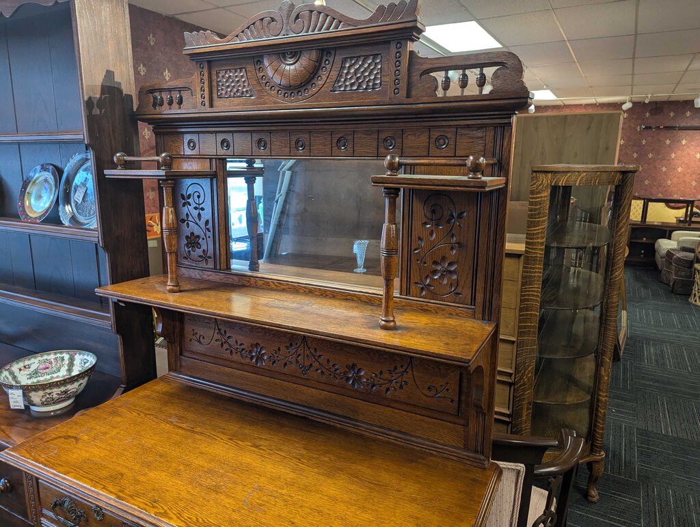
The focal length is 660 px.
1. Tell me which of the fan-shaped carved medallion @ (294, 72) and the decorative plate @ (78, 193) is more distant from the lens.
decorative plate
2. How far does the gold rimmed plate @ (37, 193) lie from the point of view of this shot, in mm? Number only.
2639
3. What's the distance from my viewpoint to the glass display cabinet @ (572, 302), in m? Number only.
2.831
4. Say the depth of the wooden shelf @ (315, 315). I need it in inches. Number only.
75.3
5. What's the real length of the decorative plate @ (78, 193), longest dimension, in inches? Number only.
10.7
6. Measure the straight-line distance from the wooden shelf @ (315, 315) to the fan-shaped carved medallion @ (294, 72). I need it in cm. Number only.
72.1
